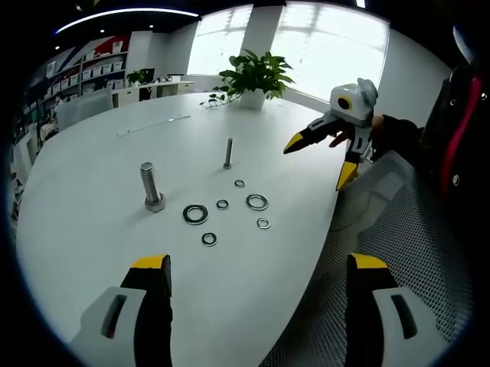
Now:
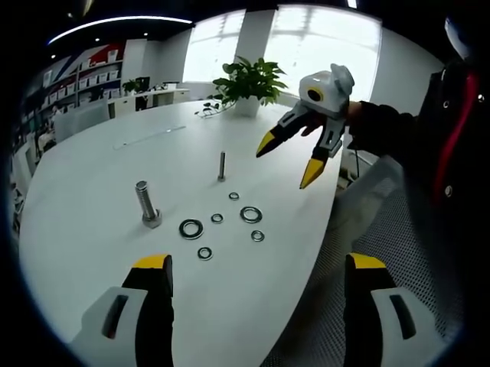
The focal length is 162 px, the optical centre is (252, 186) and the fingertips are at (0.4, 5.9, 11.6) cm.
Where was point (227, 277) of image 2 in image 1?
[232, 264]
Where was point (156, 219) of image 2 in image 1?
[159, 203]
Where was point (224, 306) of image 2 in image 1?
[228, 296]
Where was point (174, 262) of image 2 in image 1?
[173, 259]
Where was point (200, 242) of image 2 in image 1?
[204, 228]
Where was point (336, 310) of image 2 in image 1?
[341, 304]
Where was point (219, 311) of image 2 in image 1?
[222, 301]
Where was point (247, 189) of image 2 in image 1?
[253, 177]
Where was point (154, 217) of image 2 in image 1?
[157, 201]
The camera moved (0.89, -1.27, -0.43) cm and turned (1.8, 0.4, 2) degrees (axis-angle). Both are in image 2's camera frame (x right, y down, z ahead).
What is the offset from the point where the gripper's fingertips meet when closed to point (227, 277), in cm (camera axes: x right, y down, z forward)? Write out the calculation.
Match in image 1: (232, 264)
Lens distortion: too large to triangulate
Estimated depth ~ 16.8 cm
Right of the camera ~ -3.0 cm
Down from the camera ~ 10.7 cm
From the fingertips = (right, down, depth) - fingertips = (-3.0, 10.7, 16.8) - (0.4, 5.9, 11.6) = (-3.4, 4.8, 5.2) cm
If I closed now, would that point be between the fingertips? no
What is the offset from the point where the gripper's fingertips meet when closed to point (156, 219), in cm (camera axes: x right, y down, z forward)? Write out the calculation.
Match in image 1: (159, 203)
Lens distortion: too large to triangulate
Estimated depth ~ 20.3 cm
Right of the camera ~ -14.1 cm
Down from the camera ~ 4.8 cm
From the fingertips = (right, down, depth) - fingertips = (-14.1, 4.8, 20.3) - (0.4, 5.9, 11.6) = (-14.5, -1.1, 8.7) cm
If I closed now, would that point be between the fingertips? no
